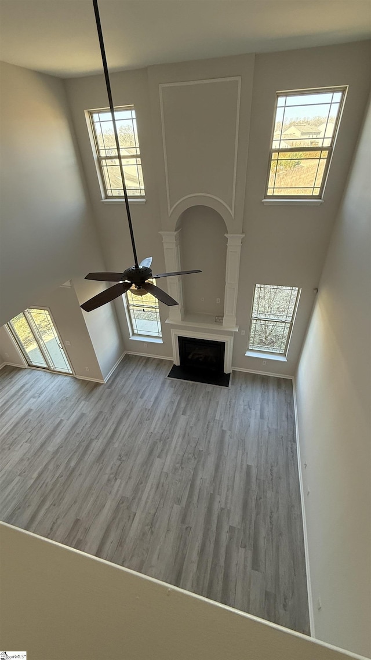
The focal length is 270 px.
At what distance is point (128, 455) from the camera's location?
4.86m

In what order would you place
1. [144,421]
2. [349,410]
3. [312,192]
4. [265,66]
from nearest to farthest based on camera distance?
[349,410], [265,66], [312,192], [144,421]

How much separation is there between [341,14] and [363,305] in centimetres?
281

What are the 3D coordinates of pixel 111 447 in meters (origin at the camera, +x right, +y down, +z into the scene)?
(-1.37, 2.17, 5.01)

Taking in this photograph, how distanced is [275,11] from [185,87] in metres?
1.55

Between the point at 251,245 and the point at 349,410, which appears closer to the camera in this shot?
the point at 349,410

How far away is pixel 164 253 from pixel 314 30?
11.2ft

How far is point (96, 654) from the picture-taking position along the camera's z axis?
2.17ft

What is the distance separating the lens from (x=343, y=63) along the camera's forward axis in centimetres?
337

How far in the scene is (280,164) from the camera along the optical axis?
4.19 metres

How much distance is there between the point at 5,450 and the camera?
16.5ft

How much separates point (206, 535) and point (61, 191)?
570 centimetres

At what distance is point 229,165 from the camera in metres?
4.20

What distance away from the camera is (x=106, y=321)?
629 centimetres

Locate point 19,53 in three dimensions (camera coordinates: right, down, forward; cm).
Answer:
(-194, -323, 316)

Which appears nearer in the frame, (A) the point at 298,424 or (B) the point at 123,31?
(B) the point at 123,31

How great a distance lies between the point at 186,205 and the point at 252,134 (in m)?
1.39

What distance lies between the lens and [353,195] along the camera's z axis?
3551mm

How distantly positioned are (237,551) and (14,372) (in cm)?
637

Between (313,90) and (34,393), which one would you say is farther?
(34,393)

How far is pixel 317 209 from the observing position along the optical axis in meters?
4.29

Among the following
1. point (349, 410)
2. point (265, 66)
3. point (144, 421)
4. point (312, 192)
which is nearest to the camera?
point (349, 410)

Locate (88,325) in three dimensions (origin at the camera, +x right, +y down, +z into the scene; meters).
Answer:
(-2.02, -0.10, 5.64)
